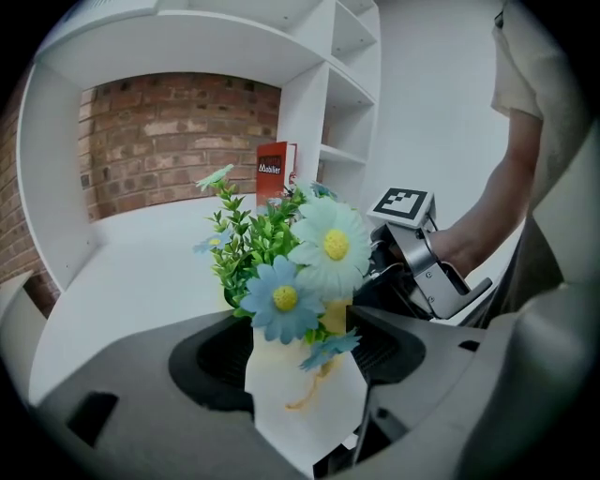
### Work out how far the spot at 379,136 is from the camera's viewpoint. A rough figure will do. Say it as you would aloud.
forty-six centimetres

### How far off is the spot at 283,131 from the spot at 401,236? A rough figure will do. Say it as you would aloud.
fifty-two centimetres

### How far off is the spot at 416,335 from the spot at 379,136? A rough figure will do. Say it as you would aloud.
sixty-seven centimetres

